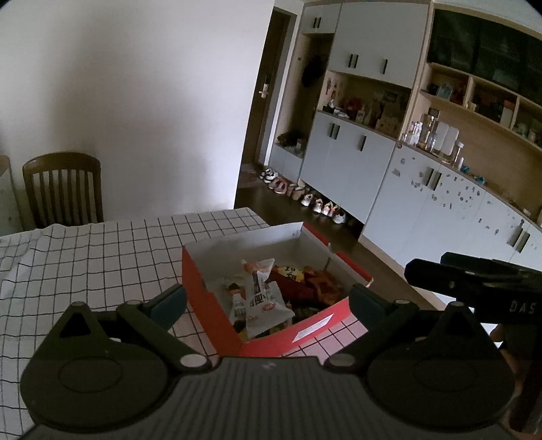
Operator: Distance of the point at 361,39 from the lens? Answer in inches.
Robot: That's 67.9 inches.
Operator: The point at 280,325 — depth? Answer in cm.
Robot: About 38.5 centimetres.
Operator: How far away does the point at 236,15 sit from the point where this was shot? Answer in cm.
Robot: That's 90.1 centimetres.
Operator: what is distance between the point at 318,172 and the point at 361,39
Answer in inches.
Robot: Close to 56.4 inches.
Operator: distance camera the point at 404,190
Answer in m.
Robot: 1.747 metres.
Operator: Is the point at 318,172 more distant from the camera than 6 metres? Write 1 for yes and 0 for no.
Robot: 0
